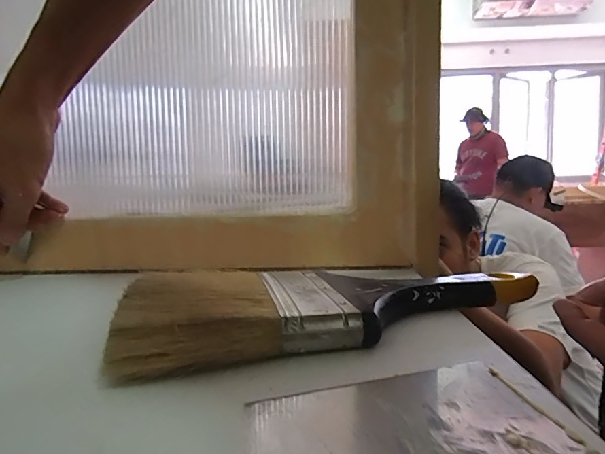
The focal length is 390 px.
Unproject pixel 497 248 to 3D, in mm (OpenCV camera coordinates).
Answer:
(653, 72, 1290)

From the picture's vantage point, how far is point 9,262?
359mm

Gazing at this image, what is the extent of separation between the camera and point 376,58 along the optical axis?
338 millimetres

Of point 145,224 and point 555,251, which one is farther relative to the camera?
point 555,251

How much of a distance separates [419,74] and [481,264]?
0.639 meters

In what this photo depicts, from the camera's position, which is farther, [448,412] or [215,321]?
[215,321]

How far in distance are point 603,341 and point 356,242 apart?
0.195m

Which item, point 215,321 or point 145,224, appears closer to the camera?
point 215,321

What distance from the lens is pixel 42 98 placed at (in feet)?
0.977

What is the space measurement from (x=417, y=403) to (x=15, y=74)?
34.8cm

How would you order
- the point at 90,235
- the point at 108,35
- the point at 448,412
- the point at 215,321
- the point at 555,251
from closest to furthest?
the point at 448,412 < the point at 215,321 < the point at 108,35 < the point at 90,235 < the point at 555,251

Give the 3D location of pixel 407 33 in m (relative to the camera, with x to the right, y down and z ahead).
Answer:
(0.090, -0.166, 0.332)

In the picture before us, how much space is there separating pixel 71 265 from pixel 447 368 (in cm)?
35.1

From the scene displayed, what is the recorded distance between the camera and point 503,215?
1340 mm

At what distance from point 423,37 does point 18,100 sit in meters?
0.328

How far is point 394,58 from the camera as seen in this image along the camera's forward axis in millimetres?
336

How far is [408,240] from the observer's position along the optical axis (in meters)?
0.346

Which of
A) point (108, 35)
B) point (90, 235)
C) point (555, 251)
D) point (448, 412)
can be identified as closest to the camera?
point (448, 412)

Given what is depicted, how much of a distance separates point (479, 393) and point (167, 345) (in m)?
0.120

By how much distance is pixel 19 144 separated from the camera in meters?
0.303

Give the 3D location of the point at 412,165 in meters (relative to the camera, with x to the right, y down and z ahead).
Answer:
(0.099, -0.055, 0.345)

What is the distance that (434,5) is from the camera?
321 millimetres

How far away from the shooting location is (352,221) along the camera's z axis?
1.141 ft
